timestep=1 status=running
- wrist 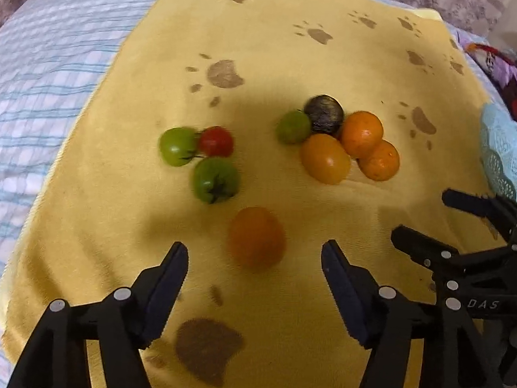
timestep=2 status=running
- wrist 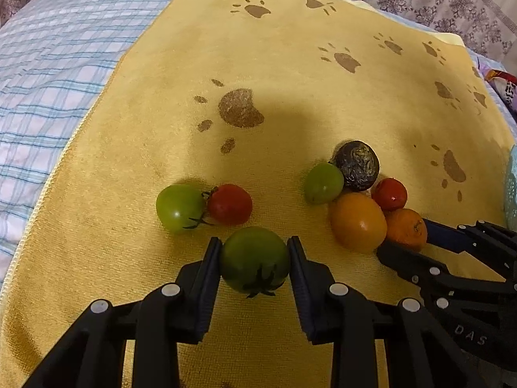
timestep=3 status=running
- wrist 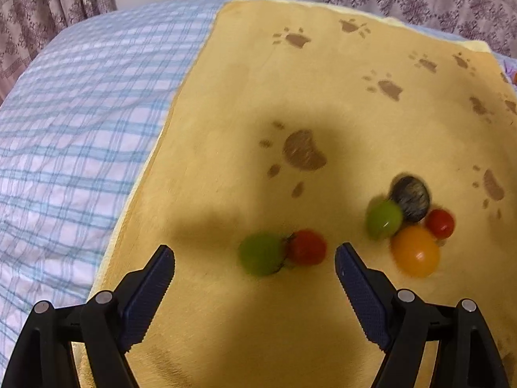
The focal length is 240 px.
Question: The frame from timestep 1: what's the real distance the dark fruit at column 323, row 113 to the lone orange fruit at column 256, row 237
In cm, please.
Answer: My estimate is 13.3 cm.

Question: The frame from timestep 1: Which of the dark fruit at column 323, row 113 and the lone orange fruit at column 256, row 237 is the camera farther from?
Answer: The dark fruit is more distant.

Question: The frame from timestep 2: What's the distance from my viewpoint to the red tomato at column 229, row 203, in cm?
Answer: 14.1 cm or so.

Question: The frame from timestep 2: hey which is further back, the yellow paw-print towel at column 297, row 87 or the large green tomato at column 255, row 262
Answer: Looks like the yellow paw-print towel.

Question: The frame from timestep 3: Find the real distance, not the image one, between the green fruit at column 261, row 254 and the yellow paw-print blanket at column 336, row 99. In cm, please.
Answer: ~19.1 cm

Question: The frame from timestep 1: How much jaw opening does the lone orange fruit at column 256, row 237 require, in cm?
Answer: Best guess: 3.7 cm.

